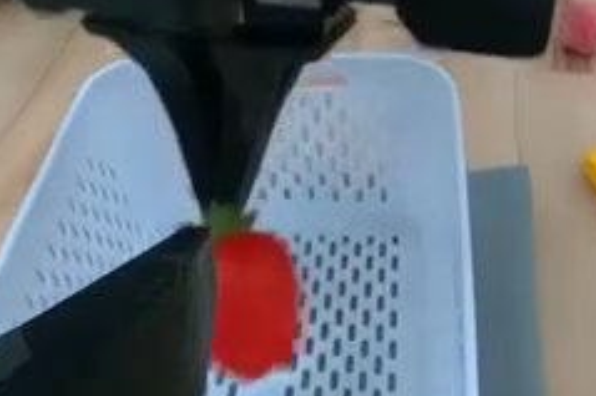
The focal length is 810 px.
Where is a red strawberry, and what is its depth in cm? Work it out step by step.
Location: (258, 282)
Edge pixels: (255, 232), (255, 377)
Size in the image = 377 - 232 = 145 px
Actual size: about 4.2 cm
Distance from the camera = focal length * actual size / size in the image = 810 * 4.2 / 145 = 23.5 cm
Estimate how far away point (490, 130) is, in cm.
41.8
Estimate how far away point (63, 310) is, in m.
0.079
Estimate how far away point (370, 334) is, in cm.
32.3
